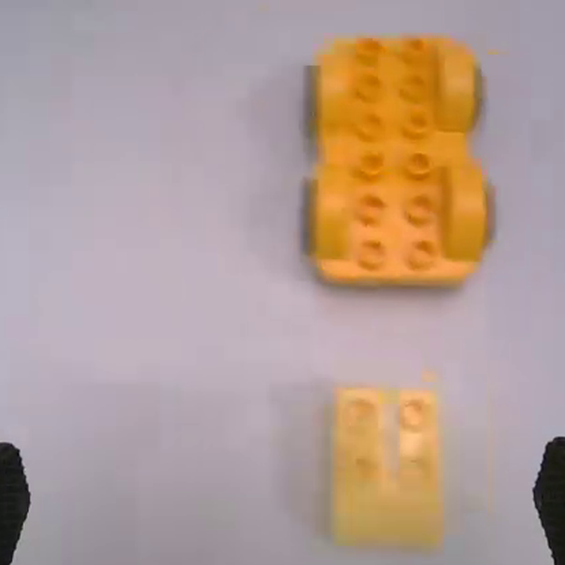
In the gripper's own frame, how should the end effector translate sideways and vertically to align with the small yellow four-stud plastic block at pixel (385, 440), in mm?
Right: 31 mm; down: 42 mm.
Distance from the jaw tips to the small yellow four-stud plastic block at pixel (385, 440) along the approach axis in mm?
52 mm.
